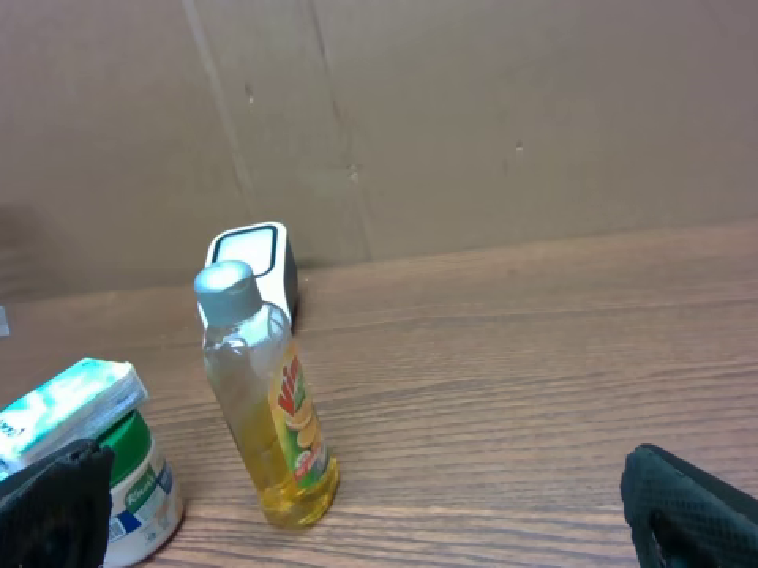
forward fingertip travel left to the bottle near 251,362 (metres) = 0.149
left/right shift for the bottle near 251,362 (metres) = left 0.066
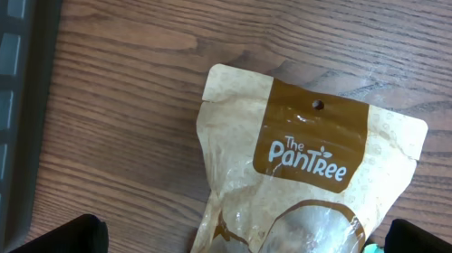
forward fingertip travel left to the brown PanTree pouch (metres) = 0.086
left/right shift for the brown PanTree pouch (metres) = right 0.043
